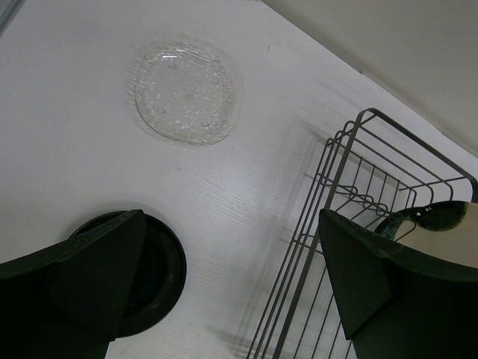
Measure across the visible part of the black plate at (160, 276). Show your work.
Actual size ≈ 12.6 cm
Opposite edges: (146, 329), (170, 229)
Size in pixels = √((170 - 146)² + (329 - 229)²) = 103 px
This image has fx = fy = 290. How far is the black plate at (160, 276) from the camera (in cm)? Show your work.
Distance = focal length × actual size / size in pixels = 290 × 12.6 / 103 = 35.5 cm
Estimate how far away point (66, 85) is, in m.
0.35
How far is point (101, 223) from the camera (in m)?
0.35
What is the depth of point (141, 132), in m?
0.38
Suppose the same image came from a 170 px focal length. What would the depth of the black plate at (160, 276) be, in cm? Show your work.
Distance = focal length × actual size / size in pixels = 170 × 12.6 / 103 = 20.8 cm
